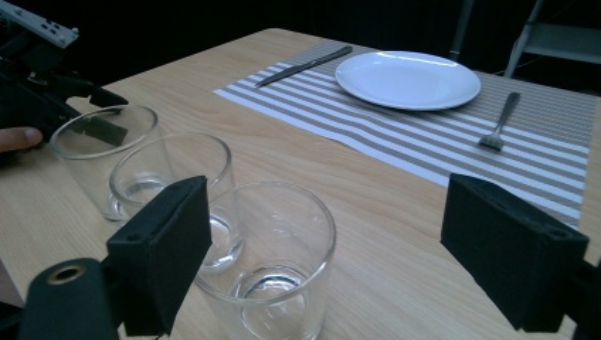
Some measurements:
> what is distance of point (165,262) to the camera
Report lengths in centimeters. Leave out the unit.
6.7
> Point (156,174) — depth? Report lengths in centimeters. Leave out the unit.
23.1
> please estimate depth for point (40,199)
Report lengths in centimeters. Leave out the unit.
29.8
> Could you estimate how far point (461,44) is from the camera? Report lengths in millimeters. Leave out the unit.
2031
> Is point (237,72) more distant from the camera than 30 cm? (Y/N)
Y
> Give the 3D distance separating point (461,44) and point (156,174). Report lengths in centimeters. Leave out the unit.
230.8
